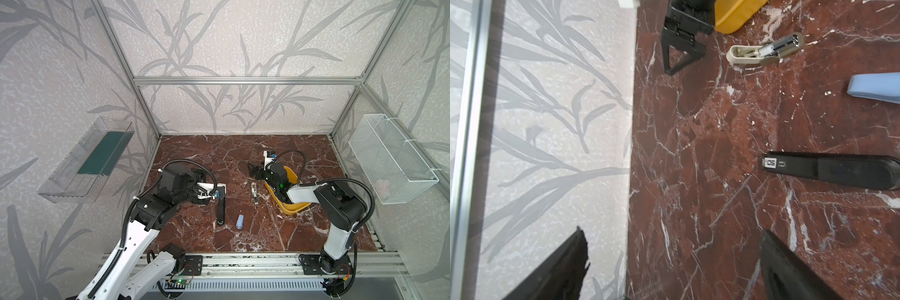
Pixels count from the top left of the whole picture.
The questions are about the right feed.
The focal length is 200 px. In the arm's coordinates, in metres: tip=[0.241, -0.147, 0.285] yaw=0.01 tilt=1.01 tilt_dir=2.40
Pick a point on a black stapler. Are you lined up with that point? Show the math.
Black stapler: pixel (838, 170)
Spot straight below the gripper: (826, 185)
Gap right in the picture: about 0.025 m
Gap up in the picture: about 0.023 m
Picture right, in the arm's axes = (cos(yaw), sin(yaw)) = (cos(0.01), sin(0.01)) = (1.000, 0.010)
Picture up, in the arm's axes = (-sin(yaw), cos(yaw)) = (-0.010, 1.000)
Move = gap right * picture right + gap up * picture up = 0.025 * (1.000, 0.010) + 0.023 * (-0.010, 1.000) = (0.025, 0.023) m
Goal = tip + move = (0.241, -0.147) + (0.025, 0.023) = (0.266, -0.124) m
Distance to move = sqrt(0.025^2 + 0.023^2) = 0.034 m
Lined up (within 0.02 m)? 0.034 >= 0.02, so no
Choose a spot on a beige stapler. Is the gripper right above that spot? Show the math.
Beige stapler: pixel (765, 51)
Spot straight below the gripper: (826, 185)
Gap right in the picture: about -0.058 m
Gap up in the picture: about 0.197 m
Picture right, in the arm's axes = (cos(yaw), sin(yaw)) = (cos(0.01), sin(0.01)) = (1.000, 0.010)
Picture up, in the arm's axes = (-sin(yaw), cos(yaw)) = (-0.010, 1.000)
Move = gap right * picture right + gap up * picture up = -0.058 * (1.000, 0.010) + 0.197 * (-0.010, 1.000) = (-0.060, 0.196) m
Goal = tip + move = (0.241, -0.147) + (-0.060, 0.196) = (0.181, 0.049) m
Distance to move = sqrt((-0.060)^2 + 0.196^2) = 0.205 m
Lined up (within 0.02 m)? 0.205 >= 0.02, so no
